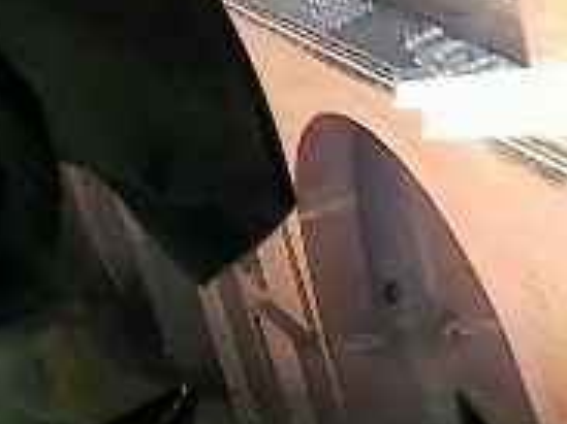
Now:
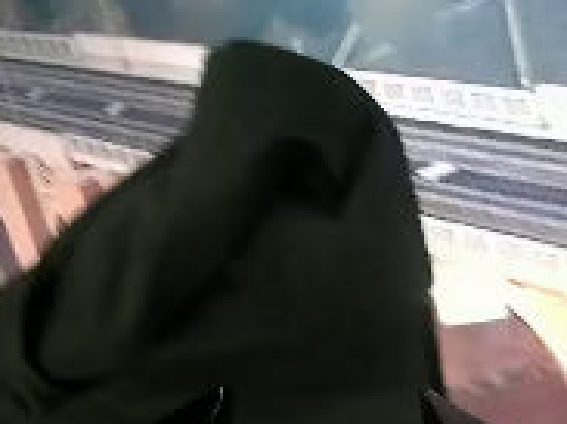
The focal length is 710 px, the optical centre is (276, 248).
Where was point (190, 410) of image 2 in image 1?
on the gripper
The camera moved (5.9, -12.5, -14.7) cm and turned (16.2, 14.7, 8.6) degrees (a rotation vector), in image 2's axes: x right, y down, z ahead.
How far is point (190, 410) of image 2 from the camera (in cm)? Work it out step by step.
Match in image 1: it moves with the camera, so can't triangulate
Depth by eye ≈ 17.1 cm
